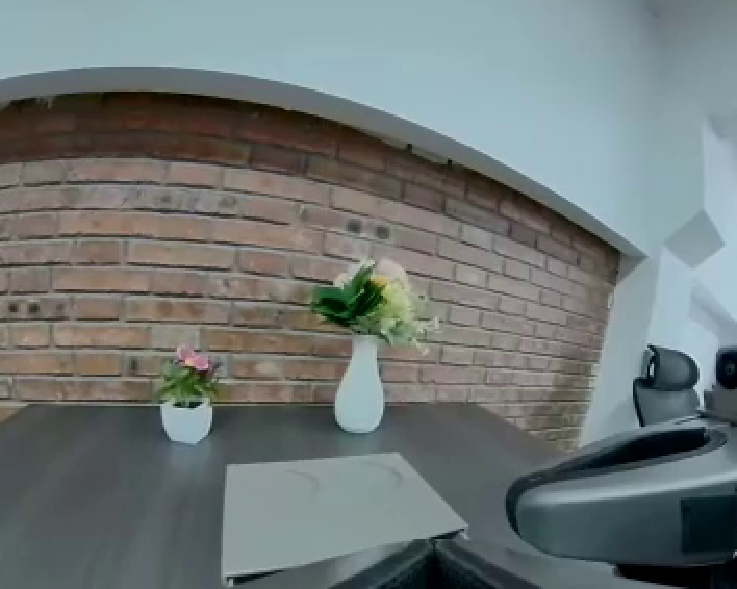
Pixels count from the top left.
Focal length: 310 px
From the camera's point of view, is the small flowerpot at <184, 417> more than 96 centimeters away? Answer: no
From the camera, how far is the point at <592, 198>, in centimetres? Answer: 88.2 centimeters
Say which is more distant from the camera: the point at <650, 236> or the point at <173, 232>. Answer: the point at <650, 236>
is the camera less than 200 centimeters away from the point at <317, 325> Answer: yes
